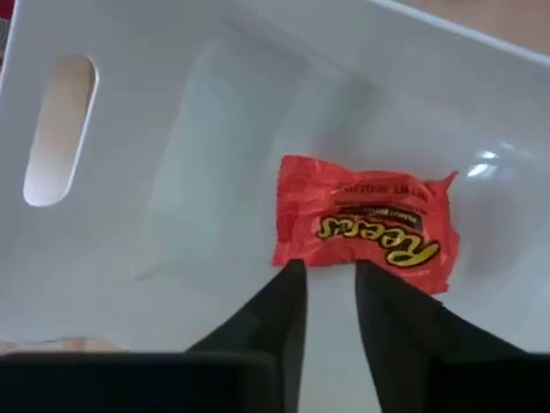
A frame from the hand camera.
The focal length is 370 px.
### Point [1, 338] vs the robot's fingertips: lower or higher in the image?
lower

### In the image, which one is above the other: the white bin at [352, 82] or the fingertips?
the white bin at [352, 82]

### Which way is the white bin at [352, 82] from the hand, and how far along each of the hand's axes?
13 mm right / 53 mm up / 71 mm forward

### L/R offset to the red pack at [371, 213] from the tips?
17 mm right

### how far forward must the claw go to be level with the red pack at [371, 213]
about 30 mm

